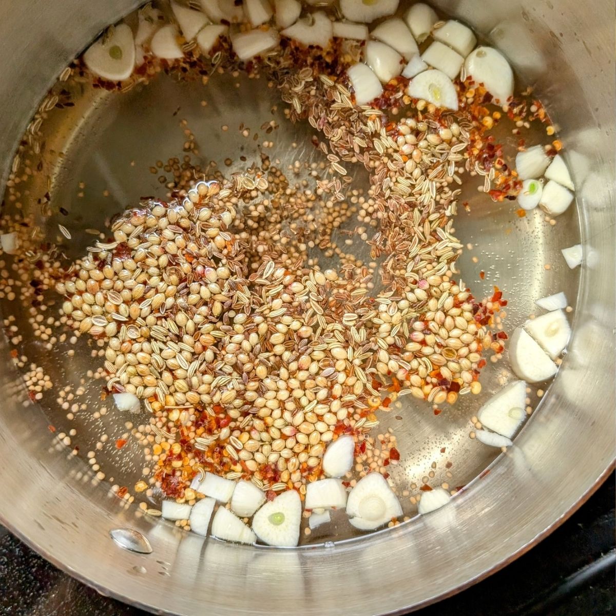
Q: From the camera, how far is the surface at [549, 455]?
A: about 7.5 in
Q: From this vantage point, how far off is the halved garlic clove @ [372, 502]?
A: about 7.9 in
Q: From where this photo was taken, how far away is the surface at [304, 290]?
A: about 7.9 in
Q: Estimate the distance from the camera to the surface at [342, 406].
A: about 7.9 in
